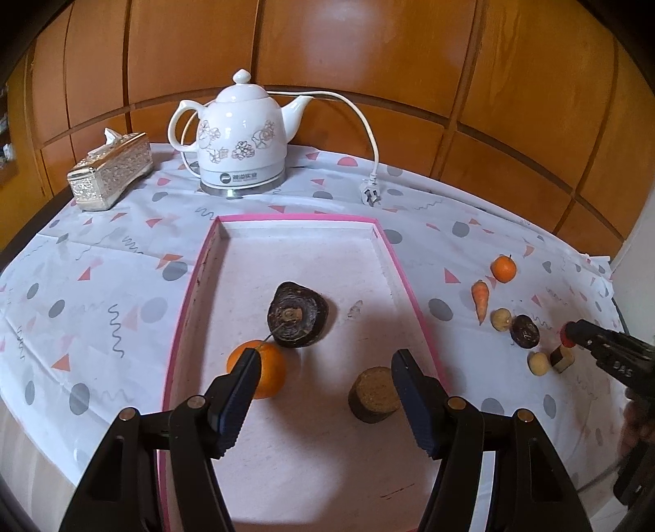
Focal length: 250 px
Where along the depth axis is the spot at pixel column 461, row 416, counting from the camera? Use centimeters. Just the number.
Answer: 6.6
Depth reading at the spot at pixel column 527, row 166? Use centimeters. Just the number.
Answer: 36.3
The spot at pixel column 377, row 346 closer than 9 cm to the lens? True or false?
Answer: false
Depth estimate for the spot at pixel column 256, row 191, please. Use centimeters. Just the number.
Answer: 36.2
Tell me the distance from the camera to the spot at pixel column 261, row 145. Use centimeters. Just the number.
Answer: 31.1
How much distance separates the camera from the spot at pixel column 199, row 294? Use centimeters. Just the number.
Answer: 20.4
